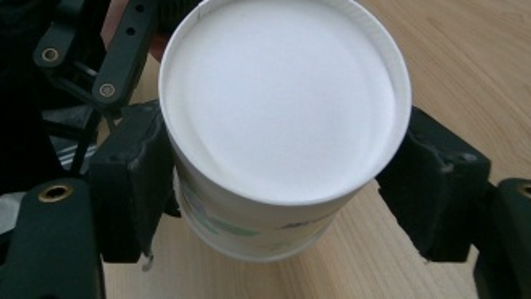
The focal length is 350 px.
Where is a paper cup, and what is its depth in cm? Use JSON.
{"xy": [284, 83], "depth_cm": 8.4}
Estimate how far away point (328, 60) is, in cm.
8.6
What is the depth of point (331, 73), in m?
0.085
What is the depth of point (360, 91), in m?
0.083
